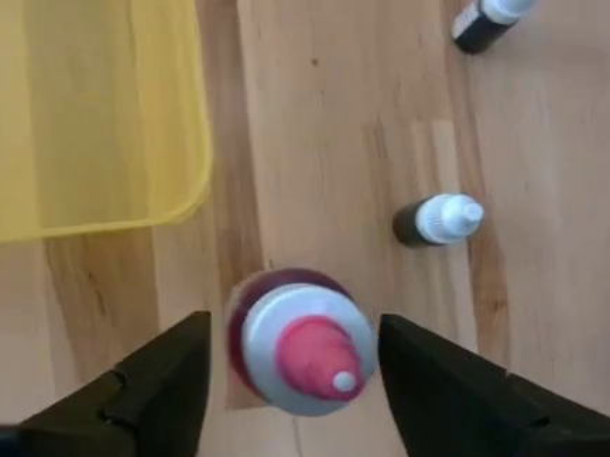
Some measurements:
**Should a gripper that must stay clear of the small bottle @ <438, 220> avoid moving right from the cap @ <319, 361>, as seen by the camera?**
yes

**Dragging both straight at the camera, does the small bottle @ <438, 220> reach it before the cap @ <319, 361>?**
no

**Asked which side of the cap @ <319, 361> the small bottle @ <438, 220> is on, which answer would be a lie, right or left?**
left

